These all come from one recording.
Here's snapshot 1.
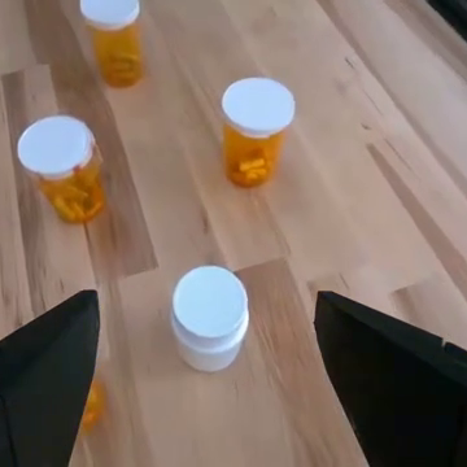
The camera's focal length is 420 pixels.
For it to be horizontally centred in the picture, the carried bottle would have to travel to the right.
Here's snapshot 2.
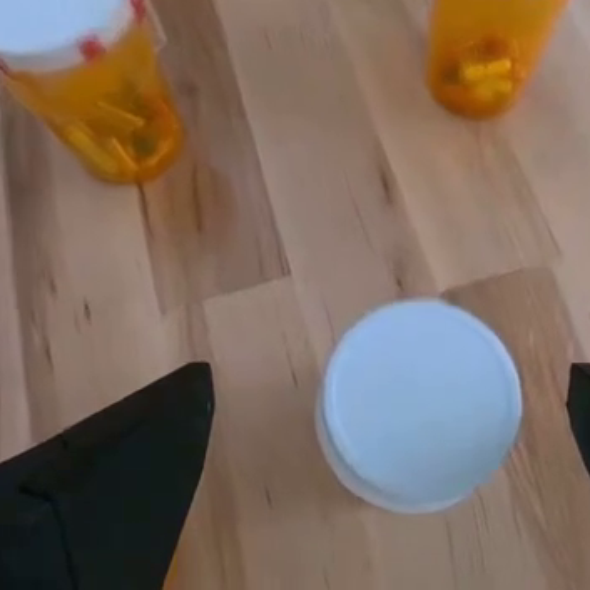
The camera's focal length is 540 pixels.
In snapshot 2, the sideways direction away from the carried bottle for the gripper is left.
